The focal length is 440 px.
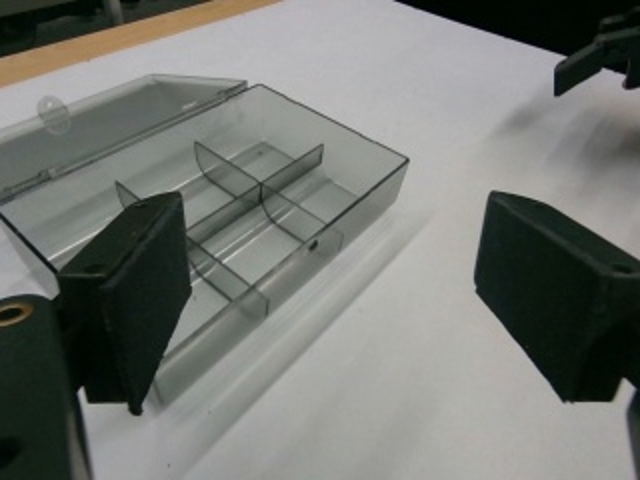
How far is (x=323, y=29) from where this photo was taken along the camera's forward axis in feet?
1.67

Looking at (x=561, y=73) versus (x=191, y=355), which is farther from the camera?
(x=561, y=73)

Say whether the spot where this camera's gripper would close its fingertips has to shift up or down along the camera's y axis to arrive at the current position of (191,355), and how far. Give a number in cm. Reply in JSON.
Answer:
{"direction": "down", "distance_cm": 4.4}

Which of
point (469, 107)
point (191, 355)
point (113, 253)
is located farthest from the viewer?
point (469, 107)

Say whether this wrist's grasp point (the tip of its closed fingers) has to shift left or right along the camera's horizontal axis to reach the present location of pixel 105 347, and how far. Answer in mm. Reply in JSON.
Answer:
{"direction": "left", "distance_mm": 43}

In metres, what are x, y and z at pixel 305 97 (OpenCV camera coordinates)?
(-0.014, -0.129, 0.392)

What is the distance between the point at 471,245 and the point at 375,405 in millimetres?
129

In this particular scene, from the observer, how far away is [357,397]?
0.657 feet

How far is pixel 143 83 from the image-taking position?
37.2 cm

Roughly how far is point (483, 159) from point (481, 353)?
0.18 metres

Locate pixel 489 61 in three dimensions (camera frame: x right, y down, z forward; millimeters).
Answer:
(188, -200, 490)

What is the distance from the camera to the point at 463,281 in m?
0.26

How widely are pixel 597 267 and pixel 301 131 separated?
0.24 metres

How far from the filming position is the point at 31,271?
222mm

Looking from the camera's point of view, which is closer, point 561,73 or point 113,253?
point 113,253

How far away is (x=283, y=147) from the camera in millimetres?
319

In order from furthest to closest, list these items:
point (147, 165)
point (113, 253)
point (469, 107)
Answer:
point (469, 107) → point (147, 165) → point (113, 253)

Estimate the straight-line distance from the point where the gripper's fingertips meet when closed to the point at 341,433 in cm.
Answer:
11.2

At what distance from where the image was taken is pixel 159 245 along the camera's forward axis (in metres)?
0.09

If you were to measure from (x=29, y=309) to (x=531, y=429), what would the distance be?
8.17 inches

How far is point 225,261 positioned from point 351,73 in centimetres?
27.4

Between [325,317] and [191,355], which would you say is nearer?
[191,355]

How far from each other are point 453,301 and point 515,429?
71 millimetres

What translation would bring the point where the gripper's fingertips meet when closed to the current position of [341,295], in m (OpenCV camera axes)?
(0.006, 0.028, 0.129)

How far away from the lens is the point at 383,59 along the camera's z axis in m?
0.47

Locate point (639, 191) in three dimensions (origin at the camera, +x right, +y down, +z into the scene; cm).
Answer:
(24.5, -3.8, 34.2)

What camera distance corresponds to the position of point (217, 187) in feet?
0.94
